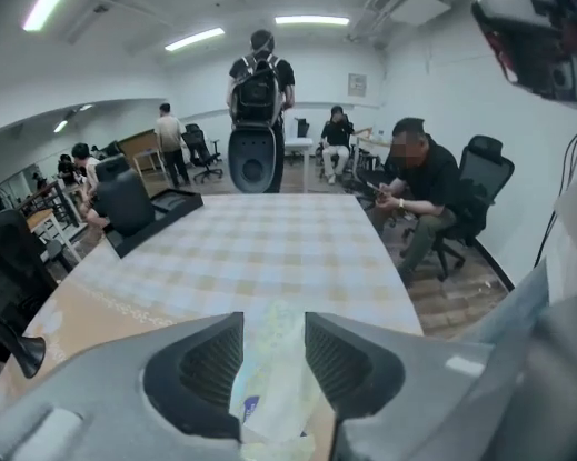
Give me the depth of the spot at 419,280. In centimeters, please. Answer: 113.3 centimeters
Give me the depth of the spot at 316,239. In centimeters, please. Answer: 36.8 centimeters
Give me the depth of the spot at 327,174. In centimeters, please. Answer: 296.7 centimeters
